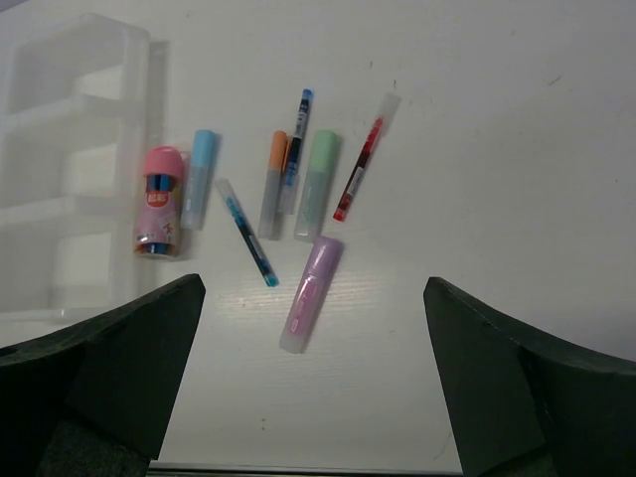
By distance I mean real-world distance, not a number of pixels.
the spot at (x=44, y=21) ↔ the spot at (x=43, y=99) distance - 18.2 centimeters
range to the spot at (x=43, y=99) - 52.9 centimeters
depth of the spot at (x=21, y=166) - 49.0 centimeters
depth margin the spot at (x=548, y=78) over the spot at (x=504, y=321) - 25.8 centimeters
camera range to the spot at (x=44, y=21) - 61.1 centimeters
nearer the camera, the spot at (x=240, y=195) or the spot at (x=479, y=172) - the spot at (x=479, y=172)
